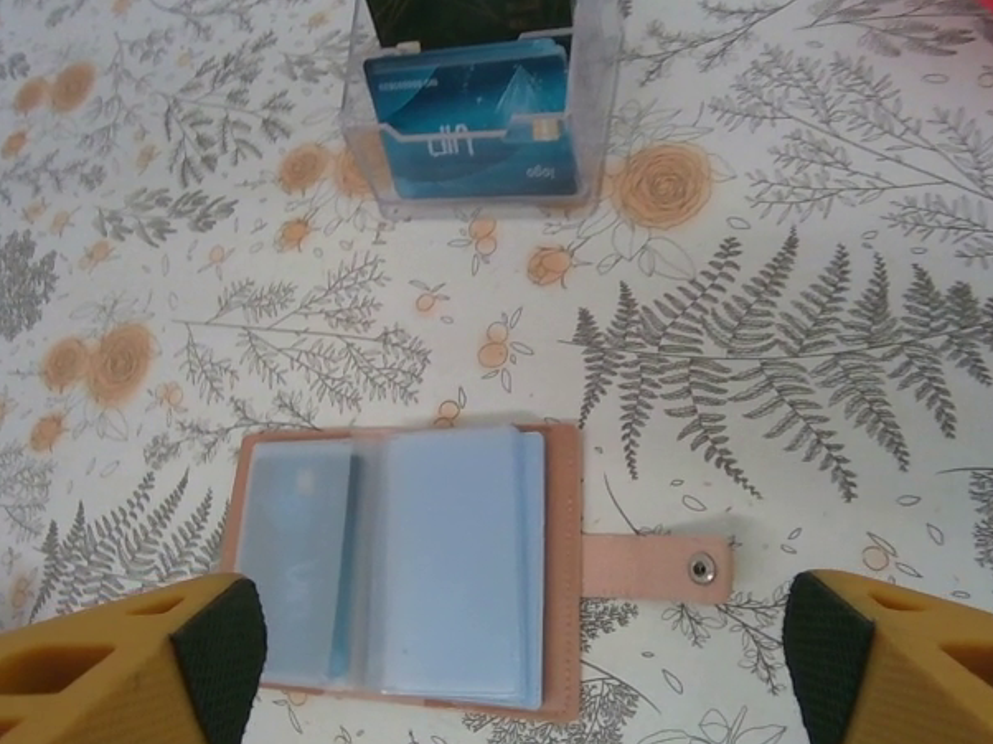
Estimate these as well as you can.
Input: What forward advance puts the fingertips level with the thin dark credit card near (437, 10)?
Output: 0.232 m
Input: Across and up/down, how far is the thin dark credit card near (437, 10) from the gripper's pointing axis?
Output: 0.035 m left, 0.086 m up
